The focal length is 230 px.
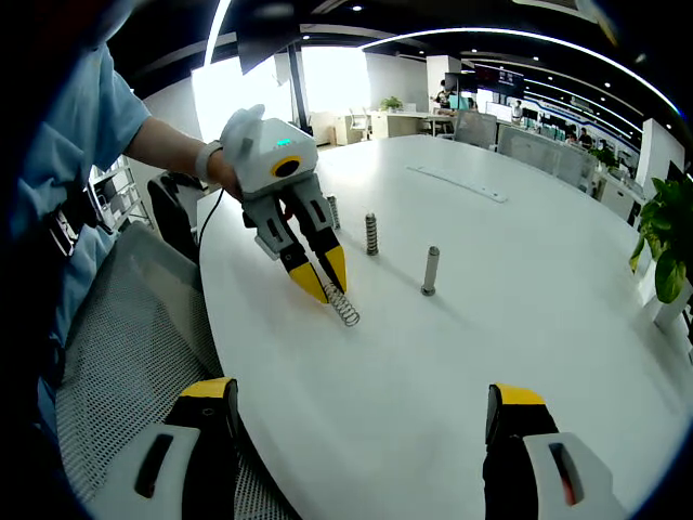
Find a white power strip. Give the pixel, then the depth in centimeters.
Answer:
(455, 182), 50.0 centimeters

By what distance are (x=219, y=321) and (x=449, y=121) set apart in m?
4.23

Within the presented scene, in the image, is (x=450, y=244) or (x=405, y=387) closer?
(x=405, y=387)

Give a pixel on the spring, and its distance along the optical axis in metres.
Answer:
(343, 304), 0.227 metres

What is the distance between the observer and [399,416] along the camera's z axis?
6.32 inches

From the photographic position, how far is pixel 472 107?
2640 millimetres

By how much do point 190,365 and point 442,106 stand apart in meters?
4.79

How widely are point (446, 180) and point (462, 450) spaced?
56.2 centimetres

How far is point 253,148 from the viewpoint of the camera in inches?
5.74

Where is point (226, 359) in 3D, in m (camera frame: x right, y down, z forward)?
(-0.141, 0.089, 0.208)

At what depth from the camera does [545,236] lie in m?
0.32

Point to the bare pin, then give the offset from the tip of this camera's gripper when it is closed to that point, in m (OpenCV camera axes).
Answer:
[430, 270], offset (0.072, -0.068, 0.106)

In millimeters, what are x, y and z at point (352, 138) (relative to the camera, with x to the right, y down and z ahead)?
(-92, -2715, 3920)

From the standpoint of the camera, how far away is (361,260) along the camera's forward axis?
1.010 ft

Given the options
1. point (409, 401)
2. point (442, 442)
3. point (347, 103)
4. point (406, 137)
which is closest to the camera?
point (442, 442)

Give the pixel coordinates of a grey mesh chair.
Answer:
(120, 359)

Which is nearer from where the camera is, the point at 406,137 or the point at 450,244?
the point at 450,244

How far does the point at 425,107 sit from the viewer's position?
4154mm

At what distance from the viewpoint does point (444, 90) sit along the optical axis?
2908mm

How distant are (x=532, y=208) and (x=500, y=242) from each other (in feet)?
0.73

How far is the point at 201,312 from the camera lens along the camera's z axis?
308 millimetres
